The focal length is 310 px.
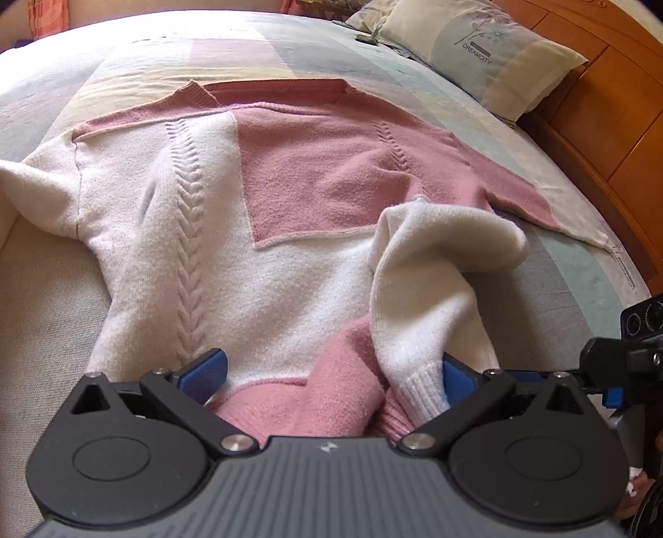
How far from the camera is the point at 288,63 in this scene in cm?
44.2

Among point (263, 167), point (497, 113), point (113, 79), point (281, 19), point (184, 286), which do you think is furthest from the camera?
point (281, 19)

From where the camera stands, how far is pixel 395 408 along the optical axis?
13.7 centimetres

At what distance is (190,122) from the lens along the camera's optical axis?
0.853 ft

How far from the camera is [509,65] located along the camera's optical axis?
556 mm

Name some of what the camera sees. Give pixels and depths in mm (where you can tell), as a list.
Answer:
- pink hem (289,406): 127 mm
- patchwork bed cover (559,289): 289 mm
- ribbed cuff (419,392): 127 mm
- wooden headboard (613,123)
- pillow (485,57): 593 mm

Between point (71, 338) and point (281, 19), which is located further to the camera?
point (281, 19)

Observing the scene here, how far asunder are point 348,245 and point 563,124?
864 mm

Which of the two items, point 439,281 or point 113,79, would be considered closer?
point 439,281

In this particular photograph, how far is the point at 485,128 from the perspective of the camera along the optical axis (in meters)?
0.542

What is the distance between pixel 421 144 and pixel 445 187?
98mm

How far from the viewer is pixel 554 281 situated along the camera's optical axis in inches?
11.58

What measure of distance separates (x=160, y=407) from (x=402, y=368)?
102 millimetres

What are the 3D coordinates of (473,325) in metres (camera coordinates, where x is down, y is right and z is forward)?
(0.026, 0.081, 0.158)

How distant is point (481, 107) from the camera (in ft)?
2.157

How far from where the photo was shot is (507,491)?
0.040 metres

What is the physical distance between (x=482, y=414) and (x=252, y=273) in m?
0.151

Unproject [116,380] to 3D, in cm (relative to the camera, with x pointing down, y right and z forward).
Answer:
(4.1, -8.5, 9.9)
